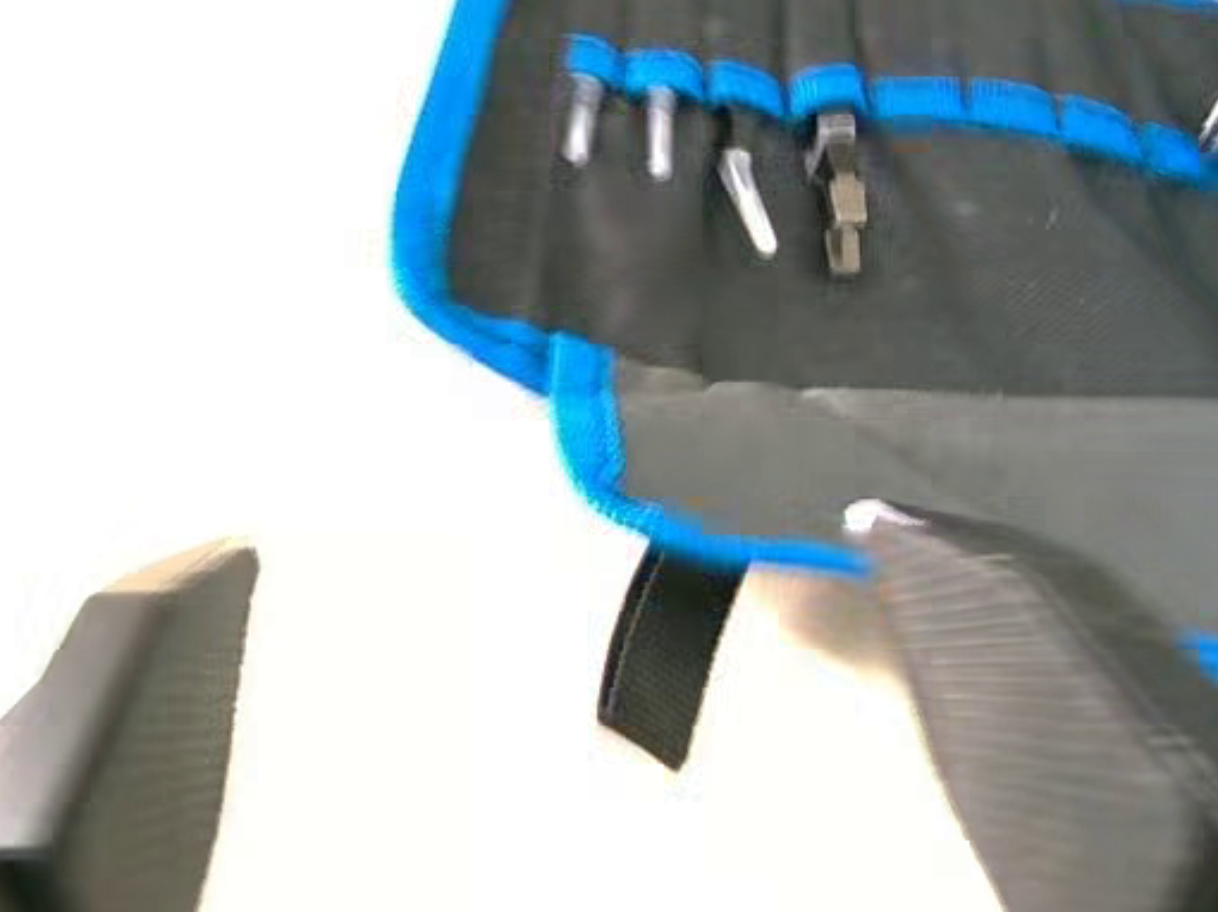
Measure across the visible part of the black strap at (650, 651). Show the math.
Real size ≈ 1.5 cm
Opposite edges: (613, 640), (708, 670)
Size in the image = √((708 - 613)² + (670 - 640)²) = 100 px
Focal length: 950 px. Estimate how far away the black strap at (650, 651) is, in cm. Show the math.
Distance from the camera = focal length · real size / size in the image = 950 · 1.5 / 100 = 14.2 cm
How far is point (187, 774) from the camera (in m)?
0.078
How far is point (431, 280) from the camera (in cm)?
17.2
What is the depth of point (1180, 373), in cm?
16.9
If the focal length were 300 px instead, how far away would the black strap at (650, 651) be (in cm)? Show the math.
Distance from the camera = focal length · real size / size in the image = 300 · 1.5 / 100 = 4.5 cm
